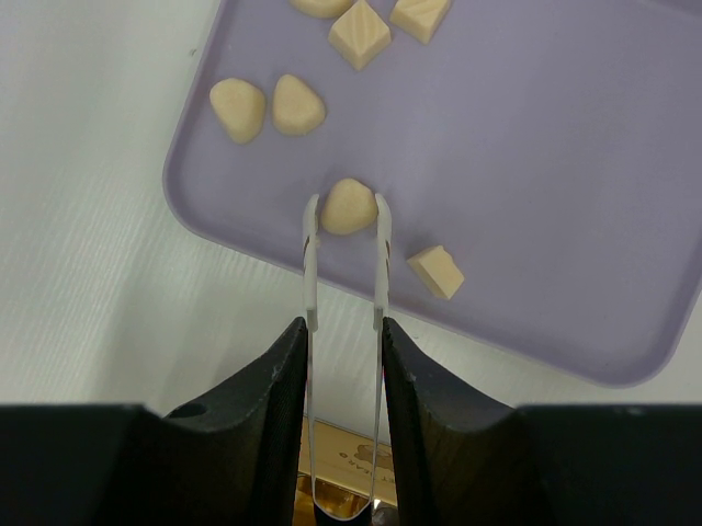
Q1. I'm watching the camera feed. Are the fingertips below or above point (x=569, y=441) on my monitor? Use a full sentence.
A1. The fingertips appear above point (x=569, y=441) in the photo.

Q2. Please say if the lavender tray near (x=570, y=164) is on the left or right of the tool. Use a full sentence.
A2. Measured against the claw, the lavender tray near (x=570, y=164) lies right.

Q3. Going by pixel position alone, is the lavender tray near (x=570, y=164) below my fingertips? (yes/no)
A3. No.

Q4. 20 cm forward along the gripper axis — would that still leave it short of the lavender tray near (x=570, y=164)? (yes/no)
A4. no

